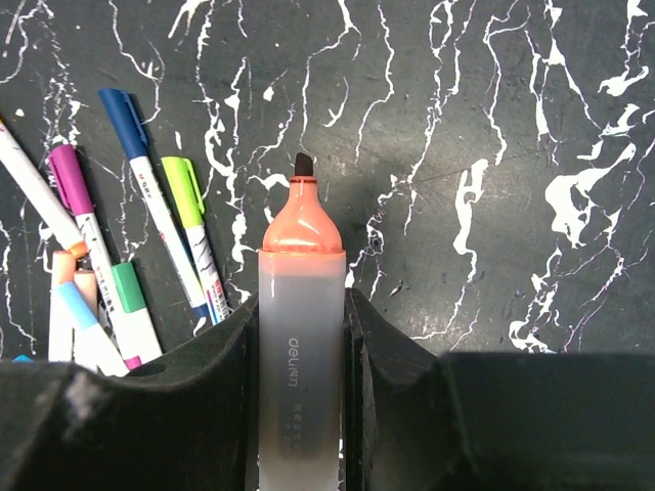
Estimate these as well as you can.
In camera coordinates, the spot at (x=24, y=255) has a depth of 25.7 centimeters.
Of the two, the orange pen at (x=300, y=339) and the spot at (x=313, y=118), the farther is the spot at (x=313, y=118).
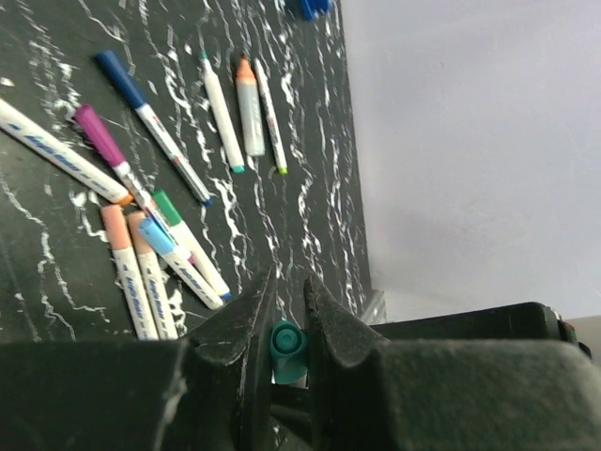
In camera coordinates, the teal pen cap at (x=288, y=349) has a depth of 11.4 centimeters.
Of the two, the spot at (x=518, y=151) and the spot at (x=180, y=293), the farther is the spot at (x=518, y=151).
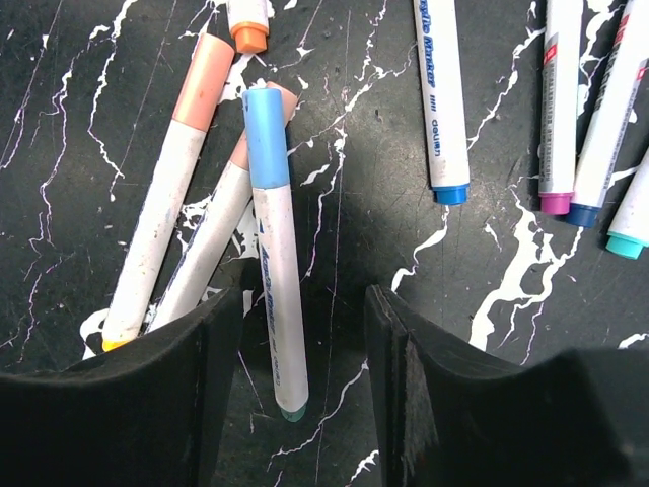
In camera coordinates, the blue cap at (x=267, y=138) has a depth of 12.3 centimeters.
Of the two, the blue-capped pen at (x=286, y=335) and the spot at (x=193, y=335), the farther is the blue-capped pen at (x=286, y=335).
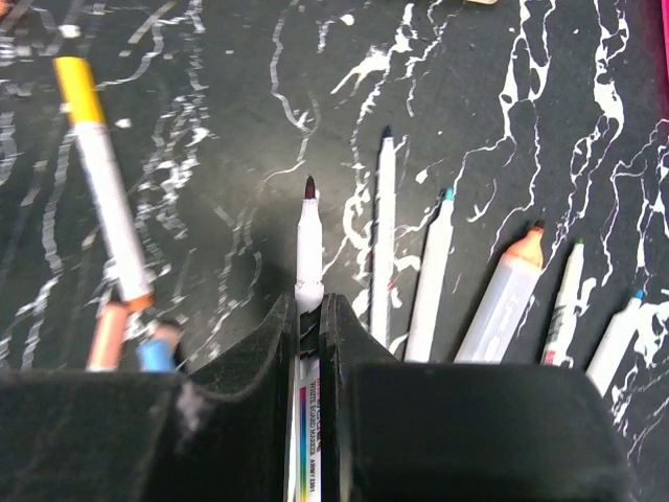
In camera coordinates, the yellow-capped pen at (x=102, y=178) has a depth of 19.3 centimeters.
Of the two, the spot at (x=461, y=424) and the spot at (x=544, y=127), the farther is the spot at (x=544, y=127).
